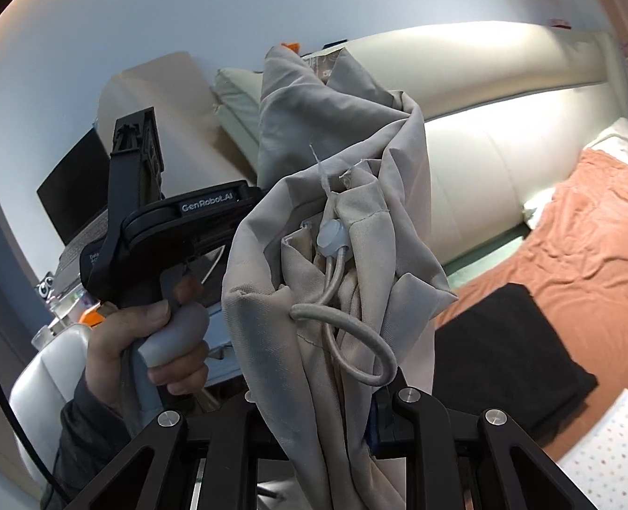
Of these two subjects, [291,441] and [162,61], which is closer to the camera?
[291,441]

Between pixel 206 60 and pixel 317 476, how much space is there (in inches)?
36.16

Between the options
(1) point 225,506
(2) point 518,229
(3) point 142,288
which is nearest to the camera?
(1) point 225,506

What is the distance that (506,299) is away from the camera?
0.45 meters

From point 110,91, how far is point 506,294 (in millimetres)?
1017

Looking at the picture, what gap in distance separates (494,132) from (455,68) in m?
0.20

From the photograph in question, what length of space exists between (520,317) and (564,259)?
324mm

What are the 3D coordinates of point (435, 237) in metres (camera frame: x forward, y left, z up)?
(0.654, -0.294, 0.045)

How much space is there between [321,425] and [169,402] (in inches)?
6.08

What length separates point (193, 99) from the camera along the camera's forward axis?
66.4cm

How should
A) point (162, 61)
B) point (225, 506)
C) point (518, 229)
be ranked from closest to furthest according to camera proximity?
point (225, 506), point (162, 61), point (518, 229)

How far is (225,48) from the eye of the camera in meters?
0.65

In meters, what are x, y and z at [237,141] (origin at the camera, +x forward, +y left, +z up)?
(0.620, 0.180, 0.264)

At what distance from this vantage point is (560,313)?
1.425 feet

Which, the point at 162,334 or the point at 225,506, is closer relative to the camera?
the point at 225,506

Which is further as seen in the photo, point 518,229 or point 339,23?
point 518,229

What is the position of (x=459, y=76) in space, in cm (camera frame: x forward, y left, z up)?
(56.6, -36.1, 46.2)

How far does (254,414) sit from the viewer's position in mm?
72

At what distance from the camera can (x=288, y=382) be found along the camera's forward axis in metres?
0.07

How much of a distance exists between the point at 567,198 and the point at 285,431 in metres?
0.91

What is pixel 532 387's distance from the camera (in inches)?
11.21

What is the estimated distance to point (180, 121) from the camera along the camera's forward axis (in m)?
0.63

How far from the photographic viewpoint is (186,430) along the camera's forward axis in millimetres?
65
